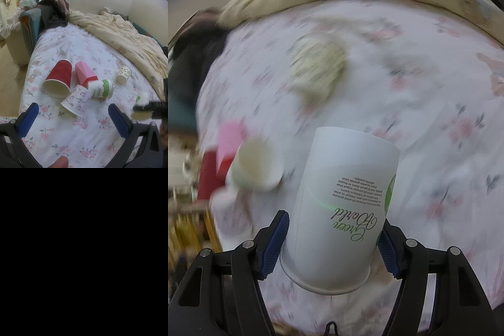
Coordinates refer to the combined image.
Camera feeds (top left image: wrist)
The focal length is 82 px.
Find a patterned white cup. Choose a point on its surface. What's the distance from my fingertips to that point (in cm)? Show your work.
Where the fingertips would meet: at (73, 101), depth ≈ 13.1 cm
Patterned white cup: at (76, 99), depth ≈ 20.3 cm
Ahead = object depth - fingertip depth = 20.3 - 13.1 = 7.2 cm
Right of the fingertips ≈ 0.9 cm
Down from the fingertips ≈ 1.5 cm
Total distance = √(ahead² + right² + down²) = √(7.2² + 0.9² + 1.5²) = 7.4 cm
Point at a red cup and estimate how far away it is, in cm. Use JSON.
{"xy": [59, 78], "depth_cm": 22.2}
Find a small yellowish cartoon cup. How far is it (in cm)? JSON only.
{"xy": [123, 74], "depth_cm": 31.4}
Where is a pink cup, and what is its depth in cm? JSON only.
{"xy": [86, 73], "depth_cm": 27.1}
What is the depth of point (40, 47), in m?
0.38
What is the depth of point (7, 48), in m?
1.14
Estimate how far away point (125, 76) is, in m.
0.31
